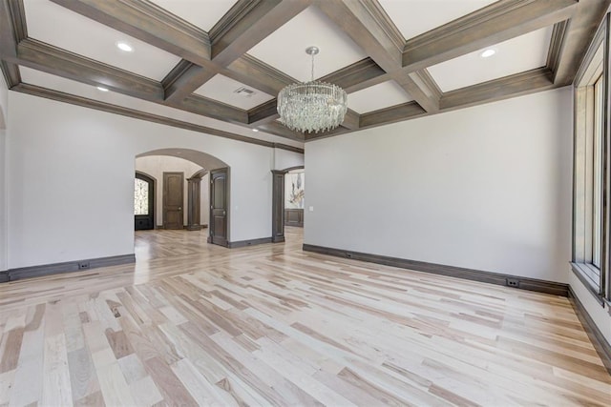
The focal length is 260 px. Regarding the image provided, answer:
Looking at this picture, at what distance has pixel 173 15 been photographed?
2674 mm

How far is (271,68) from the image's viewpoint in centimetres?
360

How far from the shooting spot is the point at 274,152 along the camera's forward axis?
805 centimetres

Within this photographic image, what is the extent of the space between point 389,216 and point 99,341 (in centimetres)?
477

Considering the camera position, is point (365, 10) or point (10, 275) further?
point (10, 275)

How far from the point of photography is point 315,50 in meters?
3.14

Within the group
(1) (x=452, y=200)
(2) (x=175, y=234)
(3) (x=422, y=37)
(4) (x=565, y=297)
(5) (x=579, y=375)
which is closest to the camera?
(5) (x=579, y=375)

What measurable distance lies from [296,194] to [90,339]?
10.8 metres

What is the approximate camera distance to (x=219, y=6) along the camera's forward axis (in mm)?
2525

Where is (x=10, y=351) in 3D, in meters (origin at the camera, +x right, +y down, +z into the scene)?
(-2.44, 1.23, 2.17)

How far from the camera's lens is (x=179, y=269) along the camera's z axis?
16.1ft

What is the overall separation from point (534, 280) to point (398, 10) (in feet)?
13.3

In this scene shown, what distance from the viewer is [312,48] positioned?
310cm

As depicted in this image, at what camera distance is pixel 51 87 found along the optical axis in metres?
4.20

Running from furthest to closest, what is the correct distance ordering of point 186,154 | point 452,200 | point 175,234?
point 175,234 > point 186,154 > point 452,200

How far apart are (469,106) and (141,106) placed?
5.84 m

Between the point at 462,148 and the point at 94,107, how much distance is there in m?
6.63

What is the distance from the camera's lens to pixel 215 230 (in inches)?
309

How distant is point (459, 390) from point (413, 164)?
13.1 ft

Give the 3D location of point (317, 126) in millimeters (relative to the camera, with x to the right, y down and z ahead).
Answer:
(160, -1038, 3508)

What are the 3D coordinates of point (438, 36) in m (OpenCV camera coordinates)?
(1.46, -1.84, 2.87)

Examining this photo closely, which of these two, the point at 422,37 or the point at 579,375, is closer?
the point at 579,375
